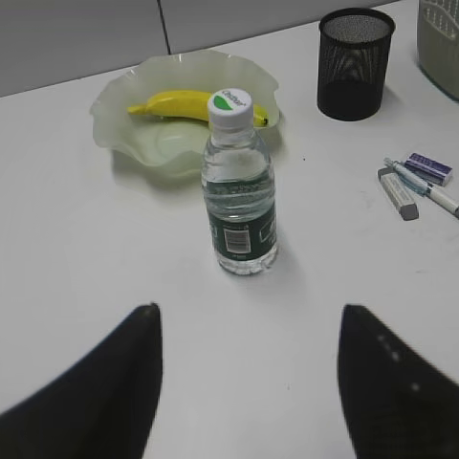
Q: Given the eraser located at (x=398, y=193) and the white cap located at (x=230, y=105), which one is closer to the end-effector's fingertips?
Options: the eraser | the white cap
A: the white cap
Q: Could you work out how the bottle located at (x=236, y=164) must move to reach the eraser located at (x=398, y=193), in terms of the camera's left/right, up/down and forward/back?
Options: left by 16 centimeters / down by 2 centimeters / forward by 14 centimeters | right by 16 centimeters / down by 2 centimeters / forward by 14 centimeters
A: right by 16 centimeters / down by 2 centimeters / forward by 14 centimeters
